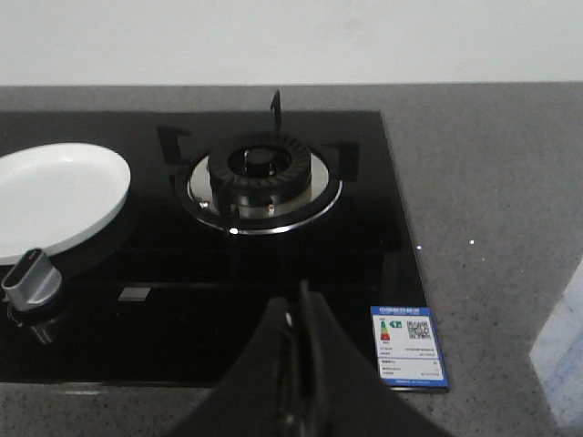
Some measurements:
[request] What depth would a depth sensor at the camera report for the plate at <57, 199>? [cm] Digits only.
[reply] 46.7
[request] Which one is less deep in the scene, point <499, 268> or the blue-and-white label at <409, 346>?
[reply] blue-and-white label at <409, 346>
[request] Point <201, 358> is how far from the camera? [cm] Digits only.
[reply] 33.0
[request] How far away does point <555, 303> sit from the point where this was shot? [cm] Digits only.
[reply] 37.0
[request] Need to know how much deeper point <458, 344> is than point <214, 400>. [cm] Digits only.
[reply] 27.0
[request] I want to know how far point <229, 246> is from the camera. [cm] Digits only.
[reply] 41.5
